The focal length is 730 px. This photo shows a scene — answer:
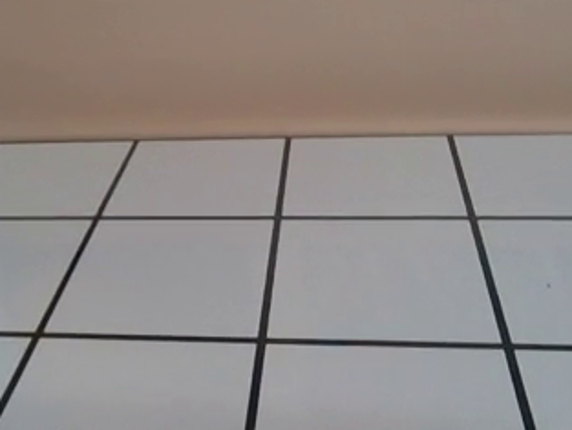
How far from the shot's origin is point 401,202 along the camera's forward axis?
1.307 ft

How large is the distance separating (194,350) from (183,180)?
0.154 meters

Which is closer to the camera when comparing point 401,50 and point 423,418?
point 423,418

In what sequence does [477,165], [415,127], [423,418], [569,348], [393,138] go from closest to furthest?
[423,418]
[569,348]
[477,165]
[393,138]
[415,127]

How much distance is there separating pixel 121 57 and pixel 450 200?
0.793 feet

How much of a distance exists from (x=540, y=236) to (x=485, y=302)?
6.3cm

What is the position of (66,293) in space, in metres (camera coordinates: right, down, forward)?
(-0.105, 0.037, 0.336)

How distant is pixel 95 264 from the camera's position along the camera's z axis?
1.171ft

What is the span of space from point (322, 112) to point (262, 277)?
19.1 centimetres

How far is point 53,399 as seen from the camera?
0.900 feet

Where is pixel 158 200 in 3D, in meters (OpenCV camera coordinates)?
(-0.073, -0.008, 0.411)

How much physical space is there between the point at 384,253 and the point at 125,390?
0.477 ft

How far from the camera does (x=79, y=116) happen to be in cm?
51.5

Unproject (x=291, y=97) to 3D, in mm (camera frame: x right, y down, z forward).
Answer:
(3, -77, 500)

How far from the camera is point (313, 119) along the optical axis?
1.659 ft

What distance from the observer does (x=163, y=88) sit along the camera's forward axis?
1.650 feet

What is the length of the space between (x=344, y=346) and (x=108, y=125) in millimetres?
291

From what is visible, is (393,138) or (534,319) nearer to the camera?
(534,319)

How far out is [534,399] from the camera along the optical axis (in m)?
0.270

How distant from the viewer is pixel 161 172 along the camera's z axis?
440 mm

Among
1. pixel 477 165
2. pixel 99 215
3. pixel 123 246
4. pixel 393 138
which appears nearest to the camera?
pixel 123 246

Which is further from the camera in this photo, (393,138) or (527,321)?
(393,138)

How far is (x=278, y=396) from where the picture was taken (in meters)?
0.274
